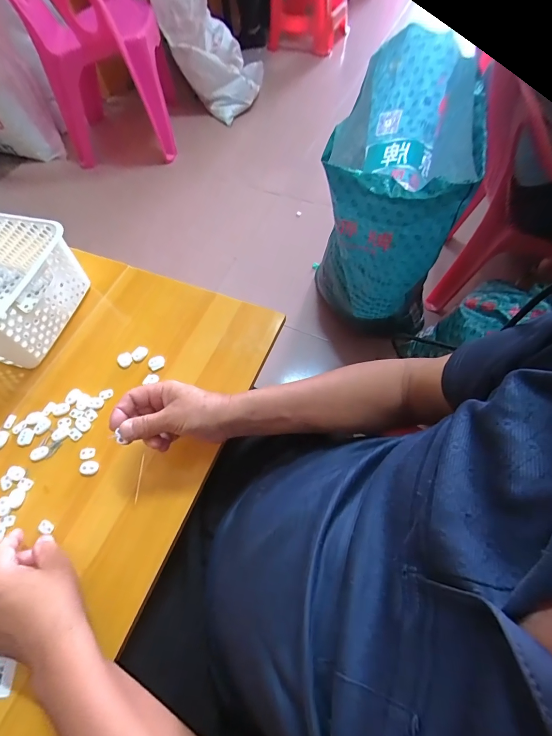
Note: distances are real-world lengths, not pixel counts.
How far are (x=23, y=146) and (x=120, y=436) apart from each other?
193.5 cm

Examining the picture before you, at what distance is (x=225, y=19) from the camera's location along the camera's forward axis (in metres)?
1.634

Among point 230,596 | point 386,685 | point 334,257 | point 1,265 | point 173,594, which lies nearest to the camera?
point 386,685

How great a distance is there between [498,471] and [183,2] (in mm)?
2081

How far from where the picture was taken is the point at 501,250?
0.888 meters

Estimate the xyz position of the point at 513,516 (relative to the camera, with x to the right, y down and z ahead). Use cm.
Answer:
(12.8, 8.0, 18.6)

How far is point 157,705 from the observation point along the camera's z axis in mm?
306

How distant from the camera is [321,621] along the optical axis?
0.260m

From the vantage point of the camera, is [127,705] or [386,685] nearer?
[386,685]

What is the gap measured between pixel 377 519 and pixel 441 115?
0.849 metres

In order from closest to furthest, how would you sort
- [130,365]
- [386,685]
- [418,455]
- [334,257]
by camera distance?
[386,685]
[418,455]
[130,365]
[334,257]

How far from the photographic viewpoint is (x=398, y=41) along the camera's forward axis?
2.068 ft

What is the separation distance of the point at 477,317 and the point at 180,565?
2.434 feet

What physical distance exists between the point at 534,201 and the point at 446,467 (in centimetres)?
81.2

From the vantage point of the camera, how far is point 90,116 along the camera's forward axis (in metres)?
1.762

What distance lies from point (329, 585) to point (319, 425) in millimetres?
177

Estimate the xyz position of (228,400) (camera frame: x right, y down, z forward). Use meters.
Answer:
(-0.053, 0.036, 0.391)

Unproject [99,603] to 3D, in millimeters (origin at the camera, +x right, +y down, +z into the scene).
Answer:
(-197, 262, 385)

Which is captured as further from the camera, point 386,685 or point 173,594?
point 173,594

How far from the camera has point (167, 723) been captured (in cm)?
29.6

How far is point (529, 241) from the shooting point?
34.38 inches

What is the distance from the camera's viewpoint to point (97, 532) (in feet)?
1.368

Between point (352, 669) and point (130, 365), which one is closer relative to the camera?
point (352, 669)
